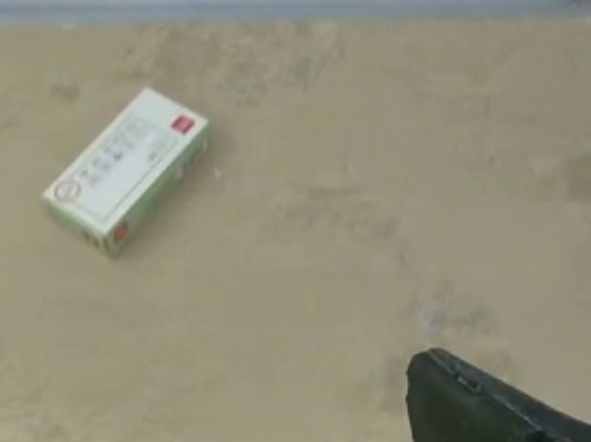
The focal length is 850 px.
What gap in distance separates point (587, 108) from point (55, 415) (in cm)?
42.7

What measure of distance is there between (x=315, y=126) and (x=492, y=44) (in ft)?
0.505

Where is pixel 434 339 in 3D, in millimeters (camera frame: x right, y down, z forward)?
(84, 74, 538)

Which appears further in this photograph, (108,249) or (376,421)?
(108,249)

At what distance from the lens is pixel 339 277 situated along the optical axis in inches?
21.90

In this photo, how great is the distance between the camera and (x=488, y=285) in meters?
0.560

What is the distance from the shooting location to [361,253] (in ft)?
1.862

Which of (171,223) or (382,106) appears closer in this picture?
(171,223)

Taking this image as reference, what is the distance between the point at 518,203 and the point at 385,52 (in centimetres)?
15.6

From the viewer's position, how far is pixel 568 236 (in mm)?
584

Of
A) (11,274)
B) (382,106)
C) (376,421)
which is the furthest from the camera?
(382,106)

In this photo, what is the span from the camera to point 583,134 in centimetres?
63.0

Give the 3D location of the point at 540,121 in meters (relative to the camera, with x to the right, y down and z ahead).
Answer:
(0.169, -0.068, 0.634)

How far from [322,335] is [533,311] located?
0.133 metres

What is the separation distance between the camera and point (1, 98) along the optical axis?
621 millimetres

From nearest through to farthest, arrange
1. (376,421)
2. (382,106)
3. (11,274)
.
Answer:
(376,421)
(11,274)
(382,106)

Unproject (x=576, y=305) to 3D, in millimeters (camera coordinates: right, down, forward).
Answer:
(173, 54, 556)

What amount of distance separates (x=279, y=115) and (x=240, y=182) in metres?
0.065

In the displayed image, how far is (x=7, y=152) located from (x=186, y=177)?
0.133 metres

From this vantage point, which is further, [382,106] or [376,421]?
[382,106]

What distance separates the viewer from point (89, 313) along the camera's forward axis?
20.89 inches

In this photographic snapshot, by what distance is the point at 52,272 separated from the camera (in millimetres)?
545

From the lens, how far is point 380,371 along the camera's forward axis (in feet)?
1.716
